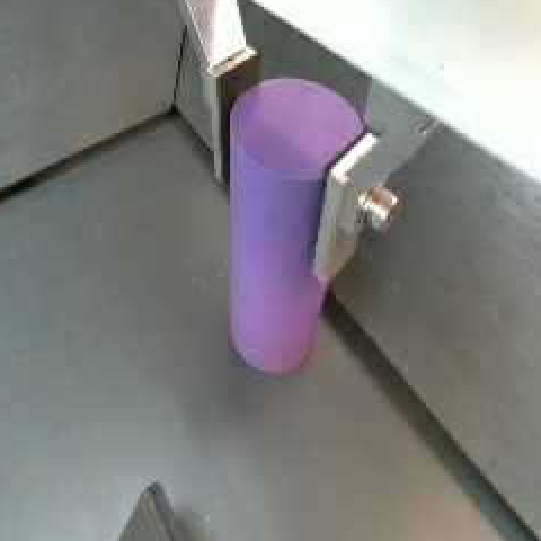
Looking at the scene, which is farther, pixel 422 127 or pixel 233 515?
pixel 233 515

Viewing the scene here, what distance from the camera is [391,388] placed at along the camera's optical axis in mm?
192

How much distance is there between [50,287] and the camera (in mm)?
208

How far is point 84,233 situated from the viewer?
0.759ft

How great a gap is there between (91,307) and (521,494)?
8.96 inches

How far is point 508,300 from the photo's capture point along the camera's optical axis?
0.542 ft

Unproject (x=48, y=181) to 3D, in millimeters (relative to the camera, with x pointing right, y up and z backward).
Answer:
(-164, 49, -253)

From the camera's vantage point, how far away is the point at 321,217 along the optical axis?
5.46 inches

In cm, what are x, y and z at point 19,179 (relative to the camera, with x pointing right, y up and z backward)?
(-17.8, 4.9, -24.1)

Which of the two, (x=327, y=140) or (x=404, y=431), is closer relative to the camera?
(x=327, y=140)

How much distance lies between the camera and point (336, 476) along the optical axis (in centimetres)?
16.8

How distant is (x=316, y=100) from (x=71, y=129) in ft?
0.66

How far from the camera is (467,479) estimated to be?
0.17 m

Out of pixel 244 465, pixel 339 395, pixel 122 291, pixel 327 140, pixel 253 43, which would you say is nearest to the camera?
pixel 327 140

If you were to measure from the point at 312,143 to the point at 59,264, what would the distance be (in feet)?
0.57

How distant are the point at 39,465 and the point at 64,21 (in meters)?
0.23

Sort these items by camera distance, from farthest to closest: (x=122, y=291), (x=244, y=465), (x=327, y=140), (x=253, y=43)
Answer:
(x=253, y=43), (x=122, y=291), (x=244, y=465), (x=327, y=140)

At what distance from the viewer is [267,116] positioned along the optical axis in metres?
0.14

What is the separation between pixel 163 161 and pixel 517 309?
238 mm

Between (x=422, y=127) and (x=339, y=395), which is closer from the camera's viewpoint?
(x=422, y=127)

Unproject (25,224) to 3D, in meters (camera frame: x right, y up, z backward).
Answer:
(-0.166, 0.024, -0.231)

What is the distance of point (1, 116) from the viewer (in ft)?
0.77

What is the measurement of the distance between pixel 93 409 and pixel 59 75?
18.8 cm
